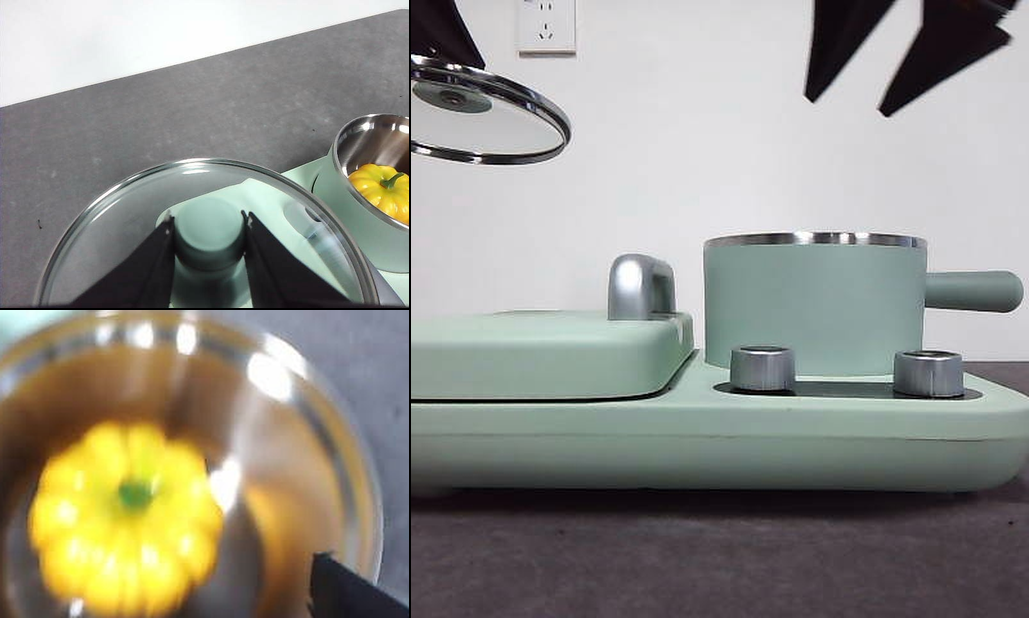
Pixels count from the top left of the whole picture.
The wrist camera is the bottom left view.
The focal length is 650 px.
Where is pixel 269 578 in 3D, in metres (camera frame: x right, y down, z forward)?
(0.026, 0.046, 0.272)

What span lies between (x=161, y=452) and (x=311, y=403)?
66 mm

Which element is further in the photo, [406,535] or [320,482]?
[406,535]

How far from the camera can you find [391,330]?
432 millimetres

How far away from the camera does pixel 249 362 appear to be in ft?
0.809

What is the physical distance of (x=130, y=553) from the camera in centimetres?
24.7

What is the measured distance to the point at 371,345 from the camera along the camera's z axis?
42.6 cm

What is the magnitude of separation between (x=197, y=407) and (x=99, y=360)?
0.047 m

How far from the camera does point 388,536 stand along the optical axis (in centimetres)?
37.9

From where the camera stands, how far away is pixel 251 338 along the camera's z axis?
24.1cm

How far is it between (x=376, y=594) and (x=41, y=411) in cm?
17.5

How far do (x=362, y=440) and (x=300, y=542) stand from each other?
47 millimetres

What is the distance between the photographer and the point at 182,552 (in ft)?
0.829

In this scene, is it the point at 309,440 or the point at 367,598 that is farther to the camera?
the point at 309,440

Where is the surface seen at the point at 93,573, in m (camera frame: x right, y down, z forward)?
(-0.042, 0.041, 0.245)

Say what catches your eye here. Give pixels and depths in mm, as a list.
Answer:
- steamer (148,569): 248 mm
- pumpkin (127,518): 251 mm

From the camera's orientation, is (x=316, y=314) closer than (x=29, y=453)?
No

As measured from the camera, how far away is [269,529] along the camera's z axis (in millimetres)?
273
